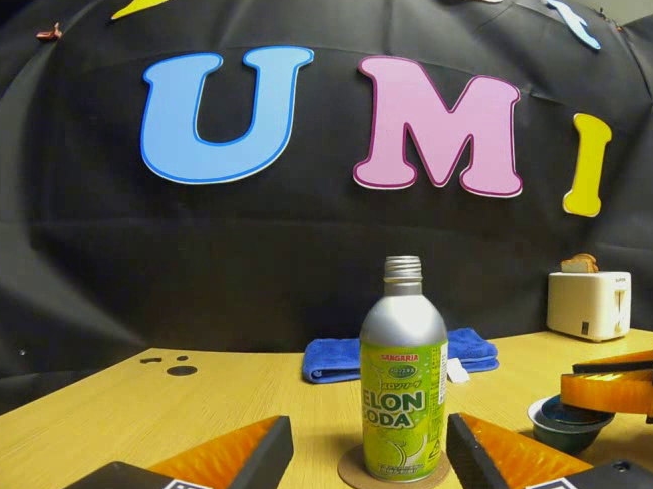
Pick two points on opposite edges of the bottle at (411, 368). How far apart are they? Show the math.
Real size ~ 5.8 cm
Edge pixels: (360, 368), (445, 368)
Apparent size = 445 - 360 = 85 px
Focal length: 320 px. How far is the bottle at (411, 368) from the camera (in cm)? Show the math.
Depth = focal length * real size / apparent size = 320 * 5.8 / 85 = 21.8 cm
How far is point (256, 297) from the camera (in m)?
0.558
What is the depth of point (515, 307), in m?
0.683
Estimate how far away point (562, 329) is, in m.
0.689
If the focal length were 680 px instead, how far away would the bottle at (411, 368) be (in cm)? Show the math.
Depth = focal length * real size / apparent size = 680 * 5.8 / 85 = 46.4 cm
